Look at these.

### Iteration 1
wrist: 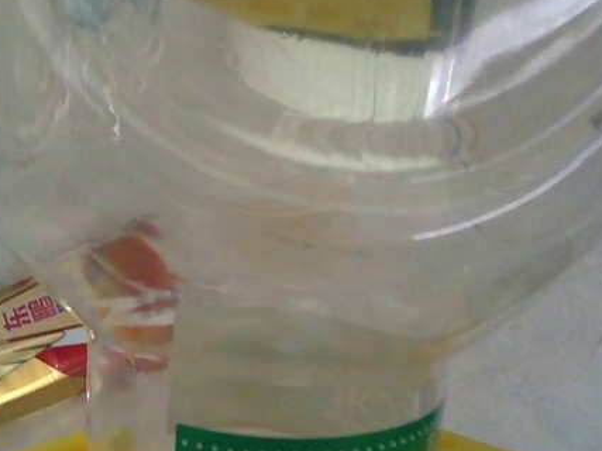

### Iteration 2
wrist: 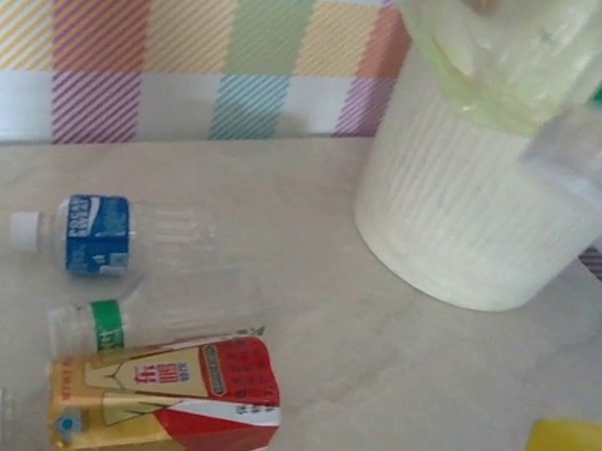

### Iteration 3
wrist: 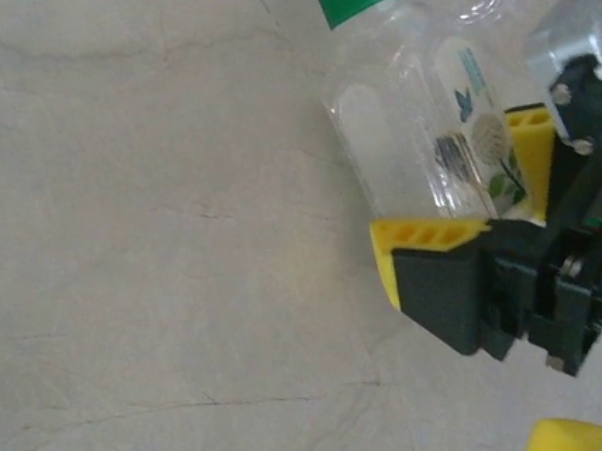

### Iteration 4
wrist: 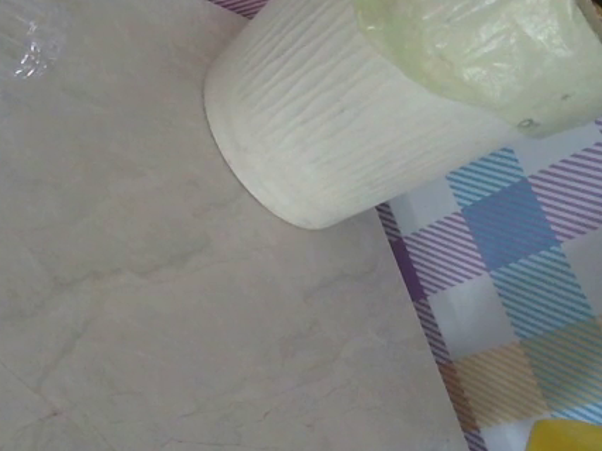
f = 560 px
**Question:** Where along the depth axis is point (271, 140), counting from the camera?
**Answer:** 50 cm

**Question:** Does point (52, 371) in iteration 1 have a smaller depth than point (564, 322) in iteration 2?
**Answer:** Yes

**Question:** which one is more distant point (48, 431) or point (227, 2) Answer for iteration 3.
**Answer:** Point (227, 2)

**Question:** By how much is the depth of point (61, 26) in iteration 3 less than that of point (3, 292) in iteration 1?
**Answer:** 7 cm

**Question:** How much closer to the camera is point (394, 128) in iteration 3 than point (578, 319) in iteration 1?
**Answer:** 19 cm

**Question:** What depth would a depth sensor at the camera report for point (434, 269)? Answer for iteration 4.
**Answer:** 76 cm

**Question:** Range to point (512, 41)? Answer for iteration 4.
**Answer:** 38 cm

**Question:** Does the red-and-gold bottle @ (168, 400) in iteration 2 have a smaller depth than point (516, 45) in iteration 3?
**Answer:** Yes

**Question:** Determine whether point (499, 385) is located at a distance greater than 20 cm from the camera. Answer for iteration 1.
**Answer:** Yes

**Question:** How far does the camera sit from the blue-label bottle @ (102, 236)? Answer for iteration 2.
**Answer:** 40 cm

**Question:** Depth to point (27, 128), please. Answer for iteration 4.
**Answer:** 37 cm

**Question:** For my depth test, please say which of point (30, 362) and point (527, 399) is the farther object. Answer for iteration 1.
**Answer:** Point (527, 399)

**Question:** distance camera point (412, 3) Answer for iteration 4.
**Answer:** 39 cm

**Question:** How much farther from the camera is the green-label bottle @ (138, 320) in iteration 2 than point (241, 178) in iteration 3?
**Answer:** 11 cm

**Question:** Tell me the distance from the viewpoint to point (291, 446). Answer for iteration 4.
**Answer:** 43 cm

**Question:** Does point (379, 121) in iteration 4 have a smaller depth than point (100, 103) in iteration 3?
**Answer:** No

